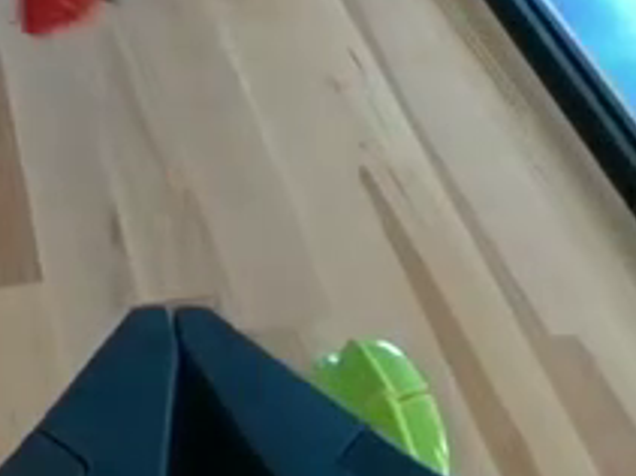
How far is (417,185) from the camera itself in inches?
21.86

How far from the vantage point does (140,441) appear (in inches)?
2.87

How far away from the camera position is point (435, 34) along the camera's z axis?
0.64 meters

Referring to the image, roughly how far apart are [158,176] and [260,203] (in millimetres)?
55

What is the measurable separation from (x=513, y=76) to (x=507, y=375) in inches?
8.46

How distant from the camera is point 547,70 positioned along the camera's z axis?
0.63 metres

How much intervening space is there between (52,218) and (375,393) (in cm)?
17.7

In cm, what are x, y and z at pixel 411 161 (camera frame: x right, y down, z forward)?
(4.8, -4.3, 56.6)

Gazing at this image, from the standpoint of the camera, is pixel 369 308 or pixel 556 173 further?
pixel 556 173

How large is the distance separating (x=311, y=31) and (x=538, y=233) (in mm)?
180

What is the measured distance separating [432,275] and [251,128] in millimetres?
125

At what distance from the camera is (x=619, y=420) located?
49.4cm

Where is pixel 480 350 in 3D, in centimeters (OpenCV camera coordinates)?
(7.3, 5.3, 49.7)

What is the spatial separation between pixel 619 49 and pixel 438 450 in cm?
194.9

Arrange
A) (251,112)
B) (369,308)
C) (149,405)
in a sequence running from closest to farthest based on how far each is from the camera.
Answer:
(149,405) → (369,308) → (251,112)

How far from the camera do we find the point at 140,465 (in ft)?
0.23

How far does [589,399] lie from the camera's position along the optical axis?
0.50 metres

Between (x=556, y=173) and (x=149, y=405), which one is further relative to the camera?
(x=556, y=173)

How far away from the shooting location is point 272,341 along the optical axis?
18.46 inches

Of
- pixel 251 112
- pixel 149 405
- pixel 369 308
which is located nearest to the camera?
pixel 149 405

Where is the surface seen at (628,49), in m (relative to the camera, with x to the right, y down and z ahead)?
(0.625, -0.397, 2.227)

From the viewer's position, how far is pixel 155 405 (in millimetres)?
80
